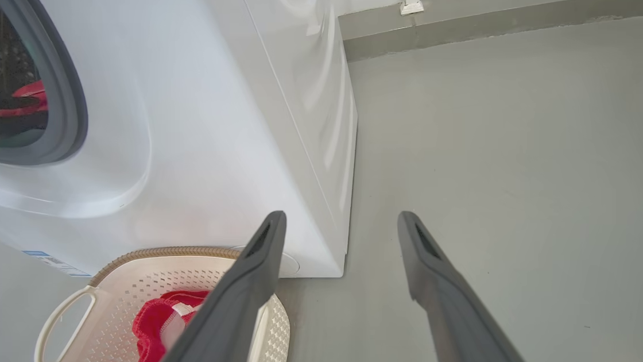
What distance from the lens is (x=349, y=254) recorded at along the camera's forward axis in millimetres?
468

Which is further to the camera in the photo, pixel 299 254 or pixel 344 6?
pixel 344 6

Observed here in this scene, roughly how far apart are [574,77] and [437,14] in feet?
1.428

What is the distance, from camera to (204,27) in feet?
0.552

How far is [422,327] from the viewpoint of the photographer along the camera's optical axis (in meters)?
0.367

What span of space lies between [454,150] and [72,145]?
58.4 cm

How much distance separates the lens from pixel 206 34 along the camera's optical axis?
0.561 ft

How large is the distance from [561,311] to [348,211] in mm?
313

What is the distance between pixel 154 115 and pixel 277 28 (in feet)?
0.418

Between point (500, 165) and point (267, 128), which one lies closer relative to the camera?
point (267, 128)

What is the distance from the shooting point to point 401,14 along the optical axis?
88.1cm

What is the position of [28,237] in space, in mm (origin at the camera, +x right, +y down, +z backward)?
(-475, 92, -457)

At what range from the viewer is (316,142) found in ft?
1.118

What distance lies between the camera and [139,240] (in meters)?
0.405

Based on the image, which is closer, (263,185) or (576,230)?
(263,185)

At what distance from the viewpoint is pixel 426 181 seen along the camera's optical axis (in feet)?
1.707

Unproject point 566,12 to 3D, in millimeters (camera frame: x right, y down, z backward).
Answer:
(684, -470, -720)
